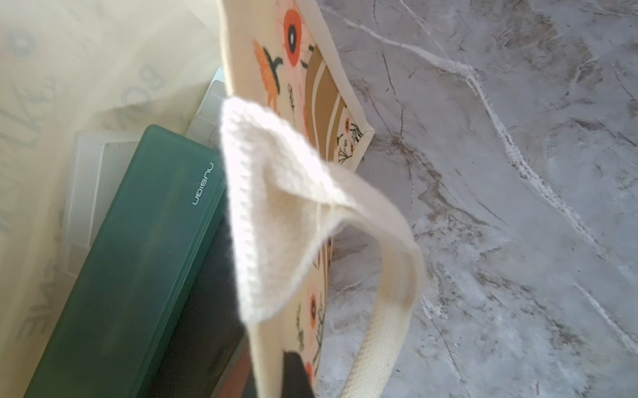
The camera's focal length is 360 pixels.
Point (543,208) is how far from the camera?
Roughly 34.2 cm.

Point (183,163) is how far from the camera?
Depth: 22.3 cm.

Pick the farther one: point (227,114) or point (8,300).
Point (8,300), it's more distant.

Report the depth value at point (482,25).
About 38.5 cm.

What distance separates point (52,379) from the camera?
I'd estimate 21.9 cm.

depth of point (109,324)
Maybe 22.0 cm.

